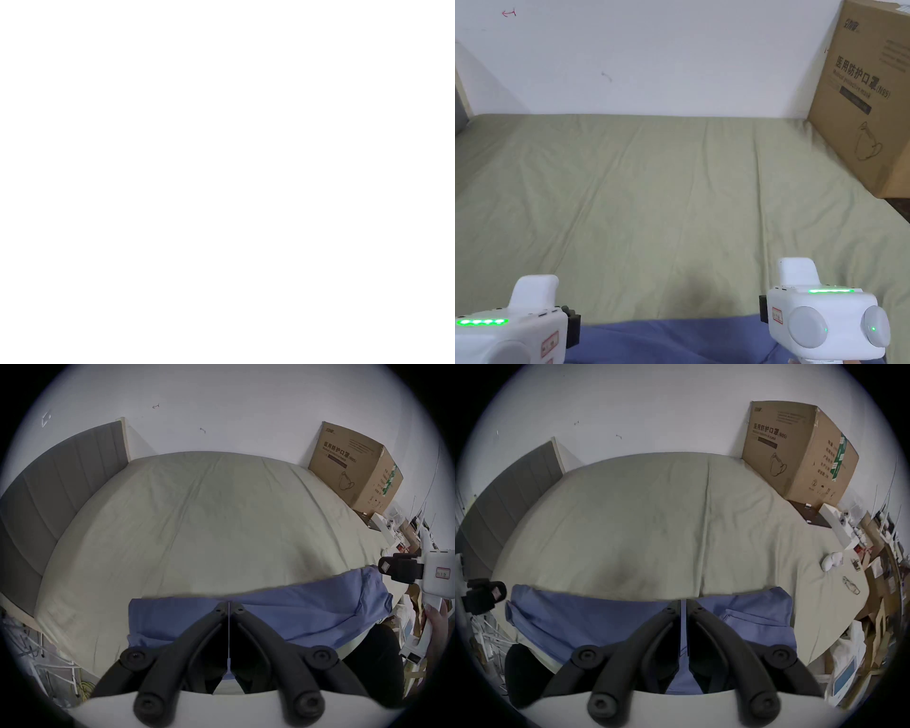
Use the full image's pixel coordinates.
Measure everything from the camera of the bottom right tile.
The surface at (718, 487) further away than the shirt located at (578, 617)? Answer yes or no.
yes

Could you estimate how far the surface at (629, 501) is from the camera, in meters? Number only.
0.400

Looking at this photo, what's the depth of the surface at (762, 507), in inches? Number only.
16.2

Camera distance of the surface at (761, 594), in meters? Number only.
0.217

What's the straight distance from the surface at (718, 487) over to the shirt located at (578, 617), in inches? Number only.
22.2

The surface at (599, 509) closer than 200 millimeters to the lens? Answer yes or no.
no

